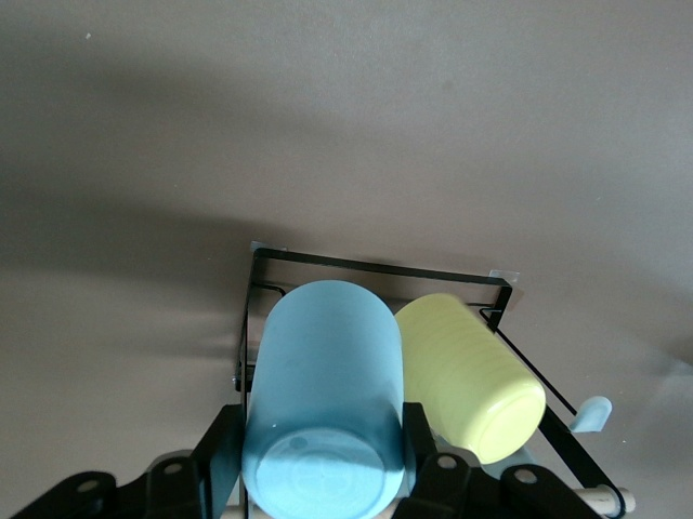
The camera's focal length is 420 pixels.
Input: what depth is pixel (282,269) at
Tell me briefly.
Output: Estimated at 13.0 in.
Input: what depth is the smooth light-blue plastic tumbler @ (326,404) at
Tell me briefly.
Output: Estimated at 5.3 in.
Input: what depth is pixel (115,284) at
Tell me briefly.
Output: Estimated at 12.1 in.
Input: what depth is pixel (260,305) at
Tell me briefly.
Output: Estimated at 13.4 in.
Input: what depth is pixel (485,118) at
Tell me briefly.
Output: Estimated at 12.4 in.
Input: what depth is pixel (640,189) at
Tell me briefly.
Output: Estimated at 14.9 in.
